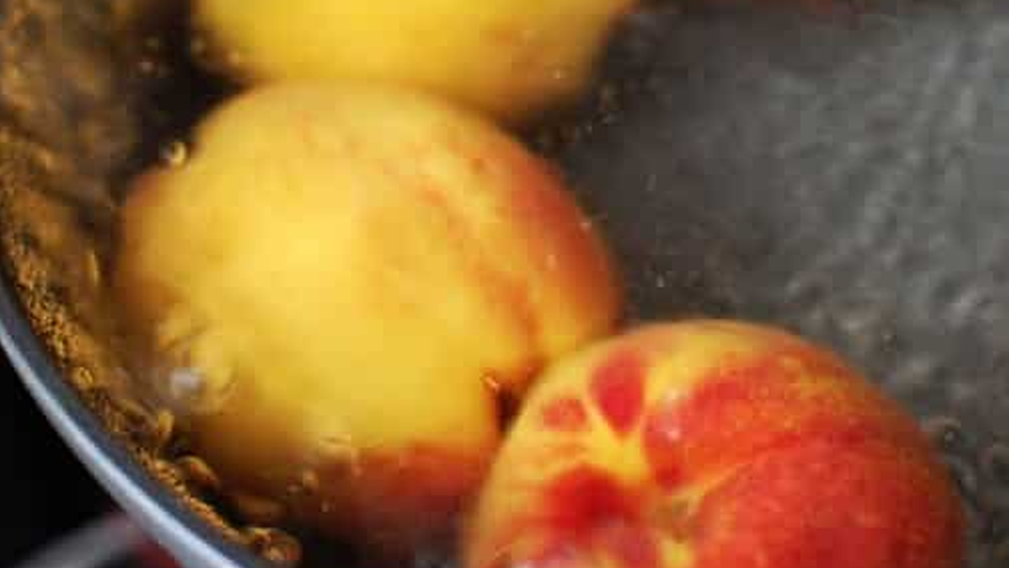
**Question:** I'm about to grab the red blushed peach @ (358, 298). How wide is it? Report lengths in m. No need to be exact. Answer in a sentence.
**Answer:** The real-world width of the red blushed peach @ (358, 298) is close to 0.07 meters.

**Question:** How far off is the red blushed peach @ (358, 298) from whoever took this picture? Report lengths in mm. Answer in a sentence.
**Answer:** Relative to the camera, the red blushed peach @ (358, 298) sits at a depth of 383 millimeters.

